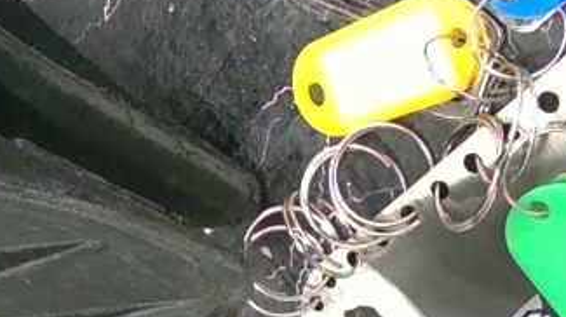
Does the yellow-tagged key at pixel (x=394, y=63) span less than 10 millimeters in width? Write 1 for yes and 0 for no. 0
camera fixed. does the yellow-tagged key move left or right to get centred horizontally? left
